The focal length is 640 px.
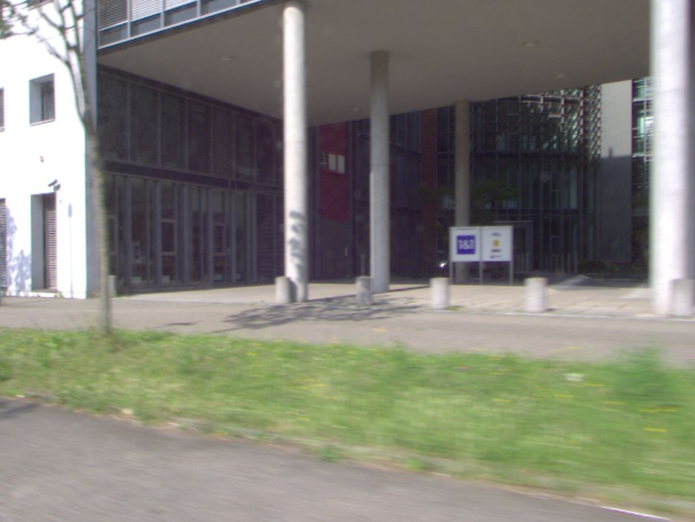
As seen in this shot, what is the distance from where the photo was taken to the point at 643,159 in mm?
42687

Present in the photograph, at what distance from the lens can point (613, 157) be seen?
42906 millimetres

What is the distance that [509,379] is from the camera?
237 inches

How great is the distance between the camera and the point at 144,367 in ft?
23.8

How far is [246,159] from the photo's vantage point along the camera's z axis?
26.9 meters

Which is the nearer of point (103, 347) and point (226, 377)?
point (226, 377)

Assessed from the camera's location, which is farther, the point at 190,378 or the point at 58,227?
the point at 58,227

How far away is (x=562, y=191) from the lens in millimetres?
41913

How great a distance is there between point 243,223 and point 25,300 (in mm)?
10795

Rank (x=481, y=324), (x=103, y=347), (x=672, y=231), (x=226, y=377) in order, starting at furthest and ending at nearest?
(x=672, y=231), (x=481, y=324), (x=103, y=347), (x=226, y=377)

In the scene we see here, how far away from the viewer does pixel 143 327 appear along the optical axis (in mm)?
10942

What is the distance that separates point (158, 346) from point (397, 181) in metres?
31.0

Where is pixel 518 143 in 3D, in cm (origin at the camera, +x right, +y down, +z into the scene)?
(1072, -710, 4127)

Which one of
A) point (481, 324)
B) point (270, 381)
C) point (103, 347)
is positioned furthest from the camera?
point (481, 324)

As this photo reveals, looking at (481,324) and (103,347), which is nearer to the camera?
(103,347)

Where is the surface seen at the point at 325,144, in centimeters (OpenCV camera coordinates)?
(-110, -551, 3158)

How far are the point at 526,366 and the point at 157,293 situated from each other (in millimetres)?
16144

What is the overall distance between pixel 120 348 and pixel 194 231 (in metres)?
20.7

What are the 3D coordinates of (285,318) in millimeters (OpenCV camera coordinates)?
(-1211, 1064, 12229)

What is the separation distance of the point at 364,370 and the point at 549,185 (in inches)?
1495

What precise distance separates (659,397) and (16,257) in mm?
19797

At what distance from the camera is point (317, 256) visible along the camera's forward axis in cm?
3061

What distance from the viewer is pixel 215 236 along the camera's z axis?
2703cm
